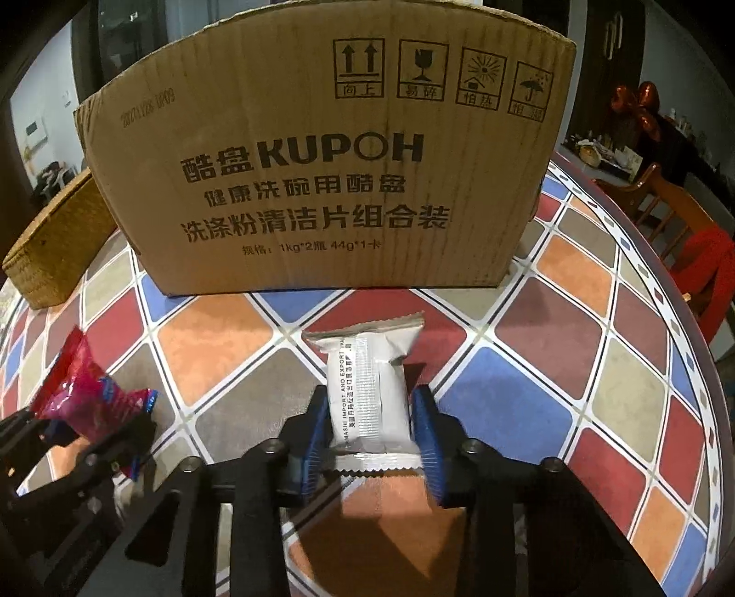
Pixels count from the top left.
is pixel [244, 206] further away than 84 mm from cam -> Yes
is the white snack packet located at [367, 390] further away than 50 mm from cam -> Yes
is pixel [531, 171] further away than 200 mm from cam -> No
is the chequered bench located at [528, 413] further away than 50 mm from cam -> Yes
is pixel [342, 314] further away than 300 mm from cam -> No
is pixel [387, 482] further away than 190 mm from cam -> No
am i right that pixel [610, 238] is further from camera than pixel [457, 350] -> Yes
